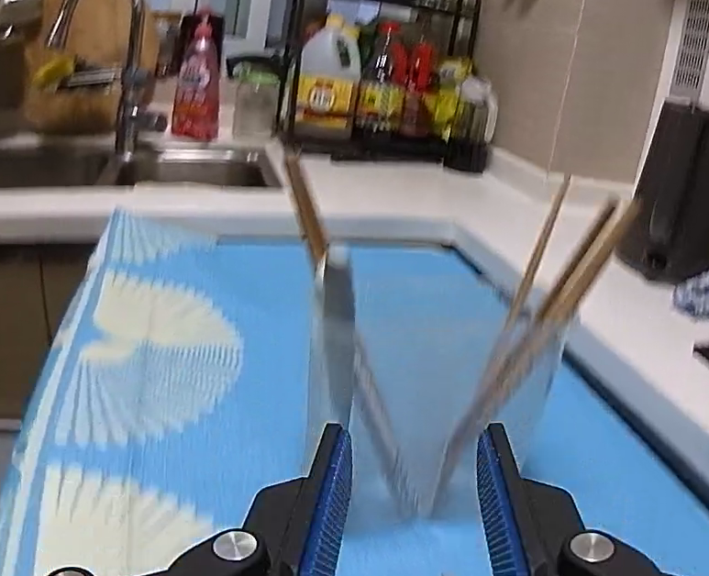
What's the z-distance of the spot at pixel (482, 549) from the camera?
~32.3 centimetres
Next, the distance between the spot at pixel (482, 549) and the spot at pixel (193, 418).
~22.9 centimetres
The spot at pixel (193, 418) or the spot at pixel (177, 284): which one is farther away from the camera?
the spot at pixel (177, 284)
